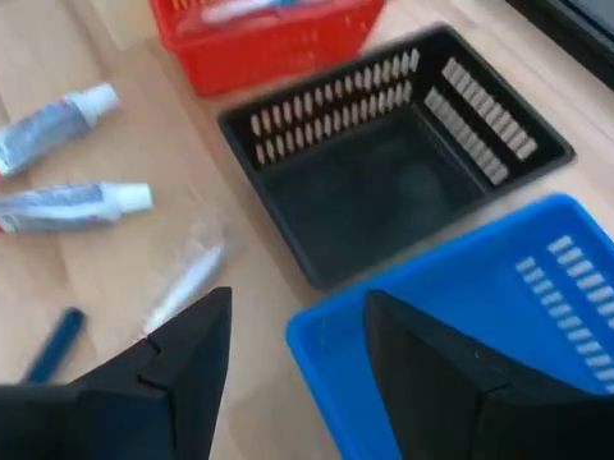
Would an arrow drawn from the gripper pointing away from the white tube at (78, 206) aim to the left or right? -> right
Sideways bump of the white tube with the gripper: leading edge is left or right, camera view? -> left
